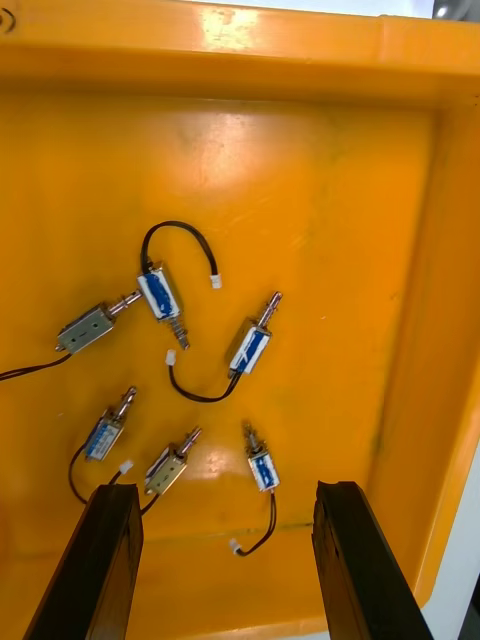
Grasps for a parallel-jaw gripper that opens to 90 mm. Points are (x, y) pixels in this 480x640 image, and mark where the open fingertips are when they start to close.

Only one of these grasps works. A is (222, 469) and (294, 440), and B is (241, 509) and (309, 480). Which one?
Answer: A

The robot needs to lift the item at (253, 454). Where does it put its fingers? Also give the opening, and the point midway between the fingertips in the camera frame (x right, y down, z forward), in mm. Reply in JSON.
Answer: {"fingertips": [[233, 463], [283, 444]], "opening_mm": 37, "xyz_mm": [20, 102, 278]}

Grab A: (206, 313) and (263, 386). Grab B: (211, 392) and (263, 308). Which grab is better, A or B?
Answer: A

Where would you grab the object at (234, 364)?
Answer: [[215, 333], [259, 371]]

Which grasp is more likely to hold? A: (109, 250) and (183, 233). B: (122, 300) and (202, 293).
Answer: B

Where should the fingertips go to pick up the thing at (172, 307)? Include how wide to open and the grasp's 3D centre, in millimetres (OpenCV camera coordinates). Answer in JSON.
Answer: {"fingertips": [[133, 312], [194, 287]], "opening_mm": 38, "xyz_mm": [-38, -6, 227]}

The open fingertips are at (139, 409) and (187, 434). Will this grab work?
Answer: No

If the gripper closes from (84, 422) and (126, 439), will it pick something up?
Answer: Yes

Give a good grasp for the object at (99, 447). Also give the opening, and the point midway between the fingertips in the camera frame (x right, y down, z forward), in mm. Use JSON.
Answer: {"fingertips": [[87, 405], [138, 432]], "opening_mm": 38, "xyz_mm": [-74, 69, 250]}

